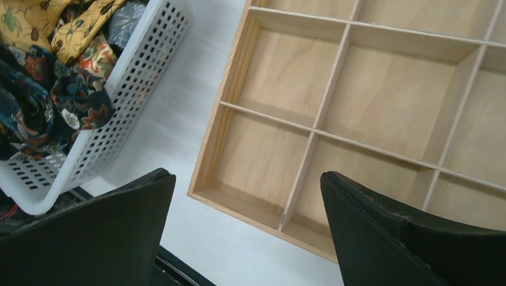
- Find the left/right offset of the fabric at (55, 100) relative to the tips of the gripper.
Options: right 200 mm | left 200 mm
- left 200 mm
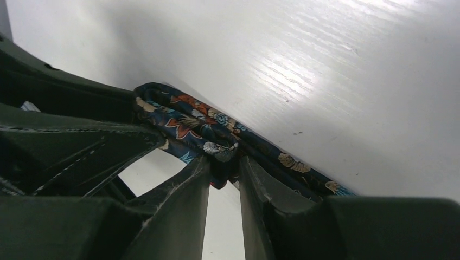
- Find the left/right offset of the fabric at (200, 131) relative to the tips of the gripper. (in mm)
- Left 16 mm
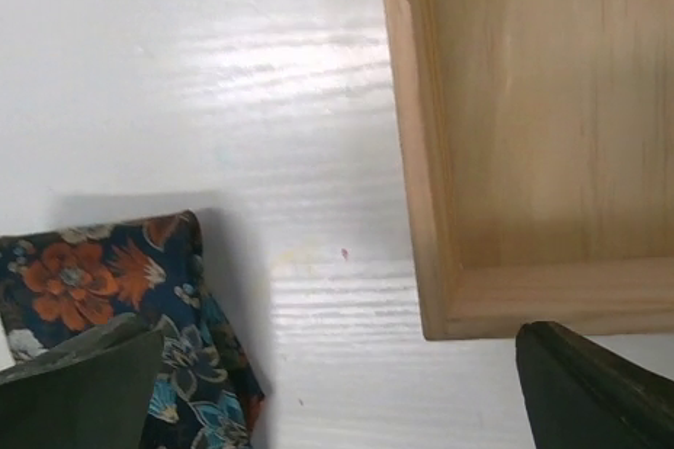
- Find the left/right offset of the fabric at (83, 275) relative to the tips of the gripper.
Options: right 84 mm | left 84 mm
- left 84 mm
